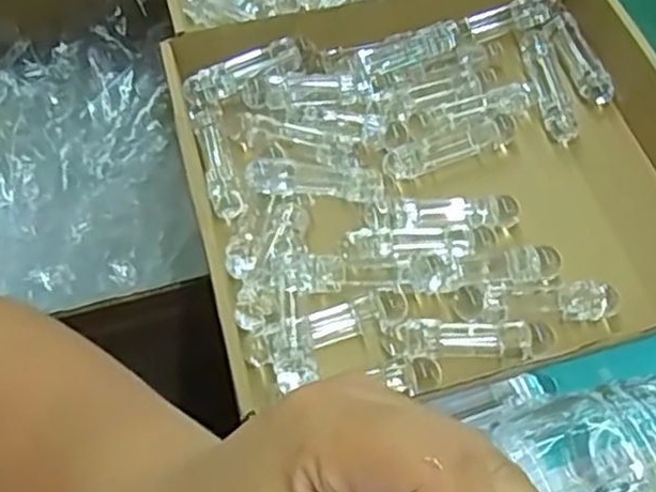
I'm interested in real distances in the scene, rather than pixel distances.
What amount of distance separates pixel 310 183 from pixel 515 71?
0.604 feet

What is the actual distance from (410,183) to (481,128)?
0.063 metres

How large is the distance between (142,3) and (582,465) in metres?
0.636

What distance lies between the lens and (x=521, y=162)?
20.75 inches

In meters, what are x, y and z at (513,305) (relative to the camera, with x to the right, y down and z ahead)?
(0.111, 0.035, 0.462)

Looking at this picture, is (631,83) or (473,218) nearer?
(473,218)

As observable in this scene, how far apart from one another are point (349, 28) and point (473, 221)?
170 mm

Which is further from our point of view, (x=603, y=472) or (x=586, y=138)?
(x=586, y=138)

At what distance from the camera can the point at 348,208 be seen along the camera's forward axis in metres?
0.499

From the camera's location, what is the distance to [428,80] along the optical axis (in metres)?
0.543

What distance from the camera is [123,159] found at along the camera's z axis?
0.679 m

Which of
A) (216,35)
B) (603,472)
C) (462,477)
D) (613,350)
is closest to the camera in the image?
(462,477)

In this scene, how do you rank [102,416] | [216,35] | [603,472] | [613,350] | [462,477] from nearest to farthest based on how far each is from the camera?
1. [462,477]
2. [102,416]
3. [603,472]
4. [613,350]
5. [216,35]

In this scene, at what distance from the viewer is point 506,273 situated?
18.27 inches

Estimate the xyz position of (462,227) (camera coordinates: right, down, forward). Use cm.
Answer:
(8.5, -1.2, 47.9)

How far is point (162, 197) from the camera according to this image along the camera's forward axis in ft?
2.219

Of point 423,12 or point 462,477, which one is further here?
point 423,12

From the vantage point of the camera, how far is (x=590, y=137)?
537 millimetres

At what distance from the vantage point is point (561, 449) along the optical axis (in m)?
0.414

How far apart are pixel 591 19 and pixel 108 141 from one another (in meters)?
0.423

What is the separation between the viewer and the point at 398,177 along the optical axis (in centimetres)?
50.7

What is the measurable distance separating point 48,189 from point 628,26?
1.601 ft

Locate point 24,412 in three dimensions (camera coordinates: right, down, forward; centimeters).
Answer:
(-11.1, 6.0, 29.1)
